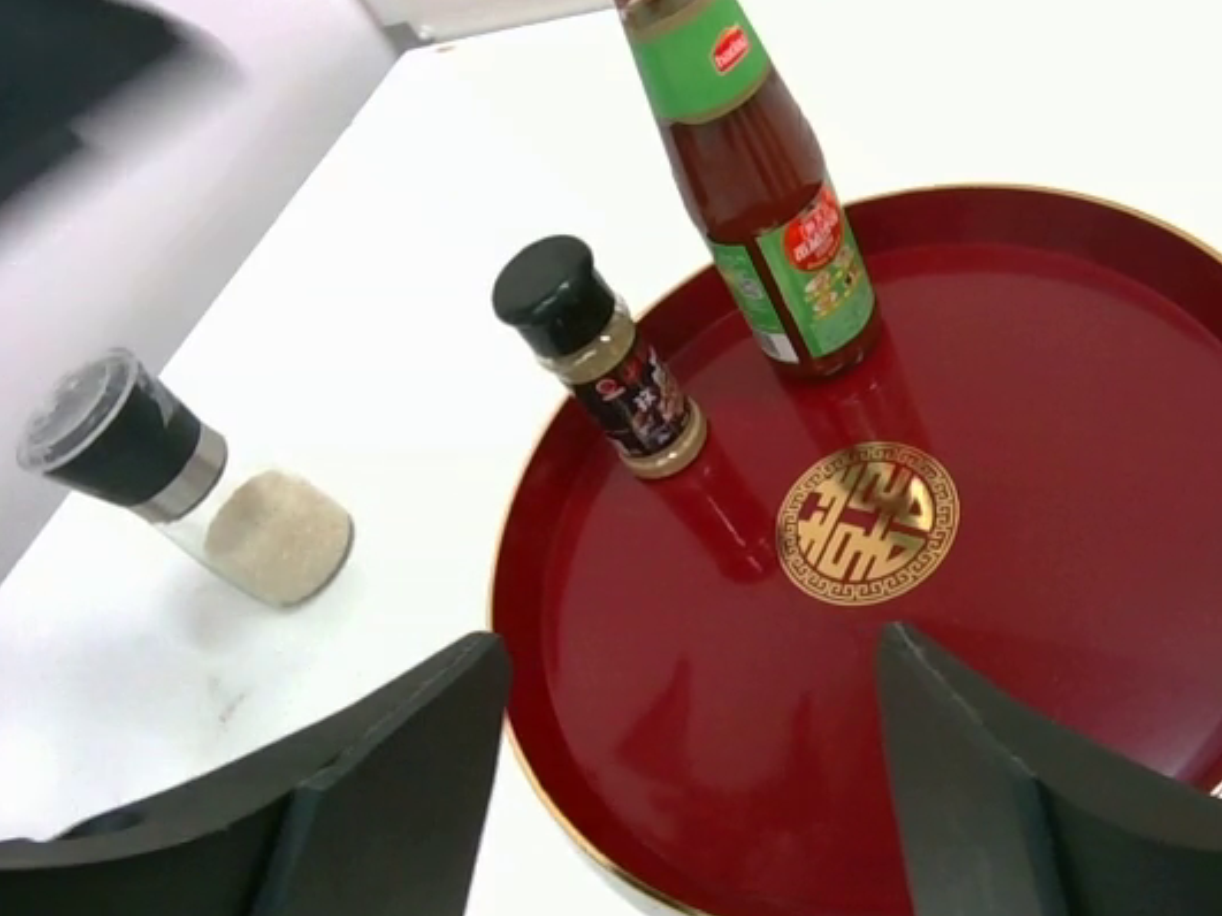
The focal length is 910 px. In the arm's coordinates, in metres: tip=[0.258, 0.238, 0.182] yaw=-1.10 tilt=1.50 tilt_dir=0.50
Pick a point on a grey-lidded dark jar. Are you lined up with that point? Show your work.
Grey-lidded dark jar: pixel (109, 436)
Where the gripper would land if it went straight down: (923, 882)
Offset right in the image ~ -0.268 m
Offset up in the image ~ 0.167 m
Image right, in the arm's axes = (cos(yaw), sin(yaw)) = (cos(-1.10), sin(-1.10)) = (0.454, -0.891)
Image up, in the arm's axes = (-sin(yaw), cos(yaw)) = (0.891, 0.454)
Move = offset right * image right + offset up * image up = -0.268 * (0.454, -0.891) + 0.167 * (0.891, 0.454) = (0.027, 0.315) m
Goal = tip + move = (0.258, 0.238) + (0.027, 0.315) = (0.285, 0.553) m
Length of the move = sqrt(0.027**2 + 0.315**2) = 0.316 m
Lined up (within 0.02 m)? 0.316 >= 0.02, so no
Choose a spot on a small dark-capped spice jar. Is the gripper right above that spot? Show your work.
Small dark-capped spice jar: pixel (548, 293)
Where the gripper would land if it went straight down: (923, 882)
Offset right in the image ~ -0.077 m
Offset up in the image ~ 0.176 m
Image right, in the arm's axes = (cos(yaw), sin(yaw)) = (cos(-1.10), sin(-1.10)) = (0.454, -0.891)
Image up, in the arm's axes = (-sin(yaw), cos(yaw)) = (0.891, 0.454)
Move = offset right * image right + offset up * image up = -0.077 * (0.454, -0.891) + 0.176 * (0.891, 0.454) = (0.122, 0.149) m
Goal = tip + move = (0.258, 0.238) + (0.122, 0.149) = (0.380, 0.387) m
Length of the move = sqrt(0.122**2 + 0.149**2) = 0.193 m
Lined up (within 0.02 m)? 0.193 >= 0.02, so no
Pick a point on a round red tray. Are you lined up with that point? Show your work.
Round red tray: pixel (1080, 466)
Where the gripper would land if it went straight down: (923, 882)
Offset right in the image ~ 0.076 m
Offset up in the image ~ 0.131 m
Image right, in the arm's axes = (cos(yaw), sin(yaw)) = (cos(-1.10), sin(-1.10)) = (0.454, -0.891)
Image up, in the arm's axes = (-sin(yaw), cos(yaw)) = (0.891, 0.454)
Move = offset right * image right + offset up * image up = 0.076 * (0.454, -0.891) + 0.131 * (0.891, 0.454) = (0.151, -0.008) m
Goal = tip + move = (0.258, 0.238) + (0.151, -0.008) = (0.409, 0.230) m
Length of the move = sqrt(0.151**2 + (-0.008)**2) = 0.151 m
Lined up (within 0.02 m)? 0.151 >= 0.02, so no
